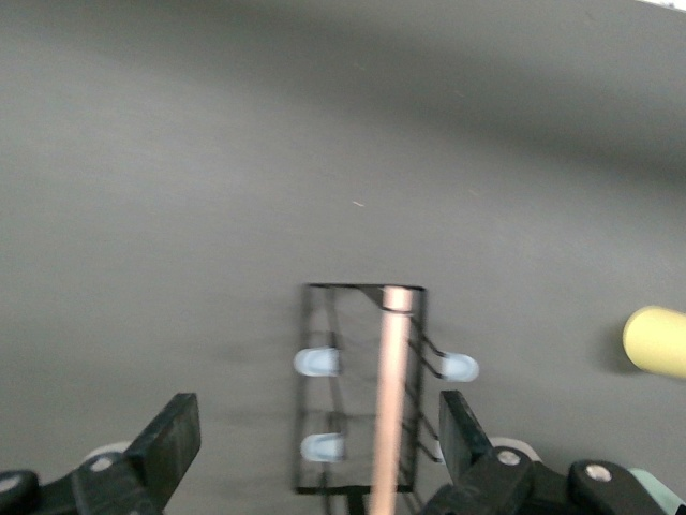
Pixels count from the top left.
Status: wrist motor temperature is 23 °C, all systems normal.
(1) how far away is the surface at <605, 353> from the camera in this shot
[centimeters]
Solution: ~48.5 cm
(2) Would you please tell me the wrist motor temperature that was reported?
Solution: It is 23 °C.
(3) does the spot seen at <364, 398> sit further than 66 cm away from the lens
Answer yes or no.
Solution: No
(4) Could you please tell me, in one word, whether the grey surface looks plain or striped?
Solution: Plain
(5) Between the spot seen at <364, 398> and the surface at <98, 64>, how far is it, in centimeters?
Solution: ~45.8 cm
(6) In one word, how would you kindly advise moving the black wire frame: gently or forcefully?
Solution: Gently
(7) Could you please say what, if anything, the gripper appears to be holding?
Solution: The gripper's jaws are open and do not appear to be holding anything.
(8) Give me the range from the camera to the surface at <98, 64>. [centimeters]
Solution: ~43.5 cm
